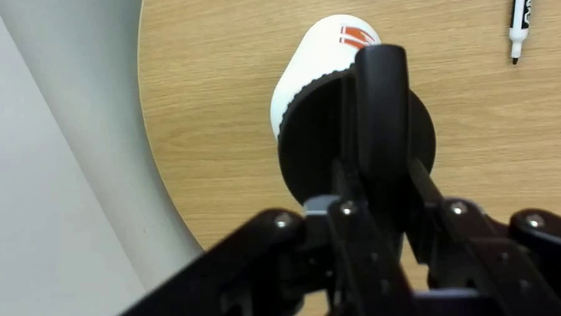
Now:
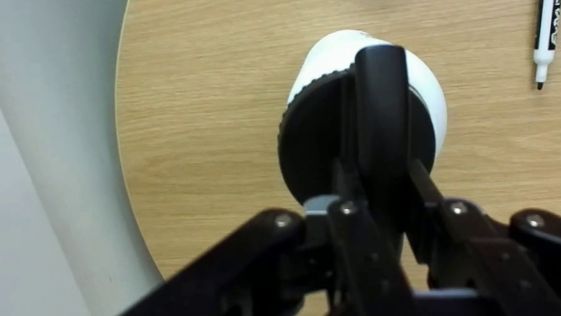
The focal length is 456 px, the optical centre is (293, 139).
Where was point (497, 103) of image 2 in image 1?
[477, 76]
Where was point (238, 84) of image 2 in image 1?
[244, 65]
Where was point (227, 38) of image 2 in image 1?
[231, 25]
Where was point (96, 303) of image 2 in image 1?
[134, 252]
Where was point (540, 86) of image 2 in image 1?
[515, 61]
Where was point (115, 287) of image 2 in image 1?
[149, 238]
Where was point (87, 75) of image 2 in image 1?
[113, 57]
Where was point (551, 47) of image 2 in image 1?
[524, 26]
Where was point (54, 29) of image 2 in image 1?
[82, 19]
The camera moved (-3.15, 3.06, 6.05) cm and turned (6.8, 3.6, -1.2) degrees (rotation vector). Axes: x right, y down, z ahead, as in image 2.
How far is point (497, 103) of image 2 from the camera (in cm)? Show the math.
In image 1: (477, 76)
Lens distortion: small
Without the rotation = (477, 76) rotated by (-6.8, -3.6, 1.2) degrees = (444, 135)
Disparity in x = 444 - 497 = -53 px
Pixels from centre = 444 - 293 = 151 px
Depth = (focal length * move right - pixels from centre * move ahead) / disparity = (456 * (-3.15) - 151 * 6.05) / (-53) = (-1436.4 - 913.55) / (-53) = -2349.95 / (-53) = 44.3 cm
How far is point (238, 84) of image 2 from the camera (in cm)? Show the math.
In image 1: (244, 65)
Lens distortion: small
Without the rotation = (244, 65) rotated by (-6.8, -3.6, 1.2) degrees = (217, 118)
Disparity in y = 118 - 84 = 34 px
Pixels from centre = 118 - 139 = -21 px
Depth = (focal length * move down - pixels from centre * move ahead) / disparity = (456 * 3.06 - (-21) * 6.05) / 34 = (1395.36 - (-127.05)) / 34 = 1522.41 / 34 = 44.8 cm
